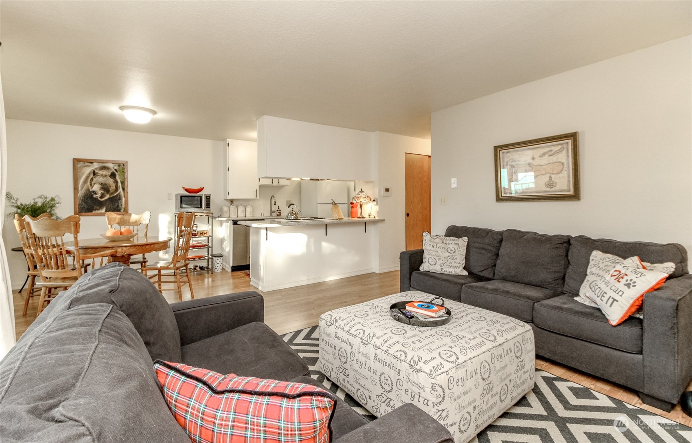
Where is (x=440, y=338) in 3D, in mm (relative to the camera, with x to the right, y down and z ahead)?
(487, 606, 1684)

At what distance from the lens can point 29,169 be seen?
4613 millimetres

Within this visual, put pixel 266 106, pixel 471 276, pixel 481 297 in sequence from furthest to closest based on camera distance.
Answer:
1. pixel 266 106
2. pixel 471 276
3. pixel 481 297

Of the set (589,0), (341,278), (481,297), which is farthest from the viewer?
(341,278)

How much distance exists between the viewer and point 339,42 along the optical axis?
248cm

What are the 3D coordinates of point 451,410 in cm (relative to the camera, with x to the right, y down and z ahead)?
(47, 84, 145)

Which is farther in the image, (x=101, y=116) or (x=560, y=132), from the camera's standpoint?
(x=101, y=116)

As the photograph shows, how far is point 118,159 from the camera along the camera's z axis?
17.1 feet

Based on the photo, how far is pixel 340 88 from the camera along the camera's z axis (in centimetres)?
346

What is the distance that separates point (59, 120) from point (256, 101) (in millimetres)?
3086

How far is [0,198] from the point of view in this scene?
88.7 inches

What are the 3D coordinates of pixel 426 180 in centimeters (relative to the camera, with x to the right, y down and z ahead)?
(153, -78, 621)

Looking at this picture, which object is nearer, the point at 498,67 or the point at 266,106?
the point at 498,67

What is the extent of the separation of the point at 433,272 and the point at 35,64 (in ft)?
13.4

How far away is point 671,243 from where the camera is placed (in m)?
2.40

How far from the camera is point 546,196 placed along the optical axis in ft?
10.6

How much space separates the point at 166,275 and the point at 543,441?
434 cm

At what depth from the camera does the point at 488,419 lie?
1.63 metres

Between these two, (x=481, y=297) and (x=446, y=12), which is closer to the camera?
(x=446, y=12)

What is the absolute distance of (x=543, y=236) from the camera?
9.71ft

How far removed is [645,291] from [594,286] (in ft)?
0.99

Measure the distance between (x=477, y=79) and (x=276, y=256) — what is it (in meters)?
3.24

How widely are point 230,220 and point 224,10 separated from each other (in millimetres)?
4067
